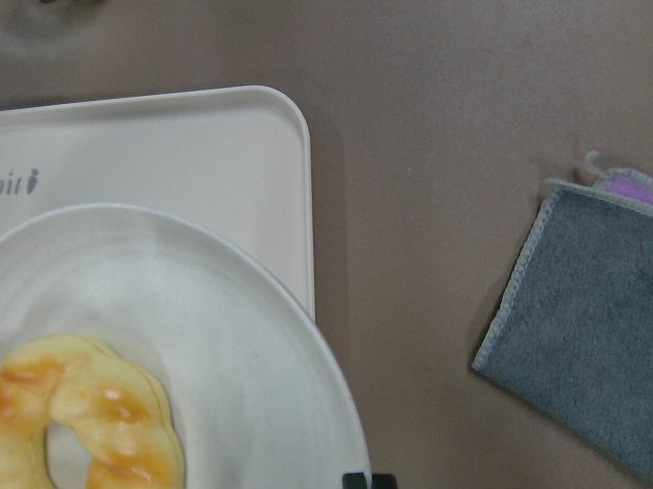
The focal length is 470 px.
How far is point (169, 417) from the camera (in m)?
0.19
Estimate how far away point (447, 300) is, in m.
0.26
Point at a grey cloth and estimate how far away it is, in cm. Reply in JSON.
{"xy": [567, 345], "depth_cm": 23.3}
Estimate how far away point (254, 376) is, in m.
0.19
